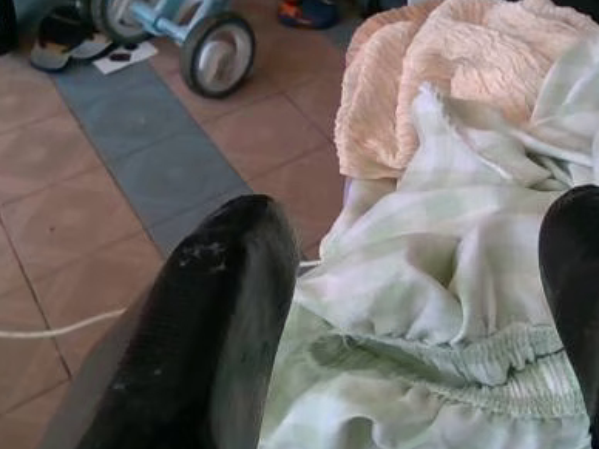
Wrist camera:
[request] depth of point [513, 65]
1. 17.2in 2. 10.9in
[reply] 2.
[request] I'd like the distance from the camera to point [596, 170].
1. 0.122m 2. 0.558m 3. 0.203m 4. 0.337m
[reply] 3.
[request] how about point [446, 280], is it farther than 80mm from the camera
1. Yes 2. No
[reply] 1.
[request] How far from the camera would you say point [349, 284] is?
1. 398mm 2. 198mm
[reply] 2.
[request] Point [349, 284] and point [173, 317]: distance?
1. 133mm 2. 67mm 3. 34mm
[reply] 1.
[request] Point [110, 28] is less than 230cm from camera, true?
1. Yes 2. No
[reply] 1.
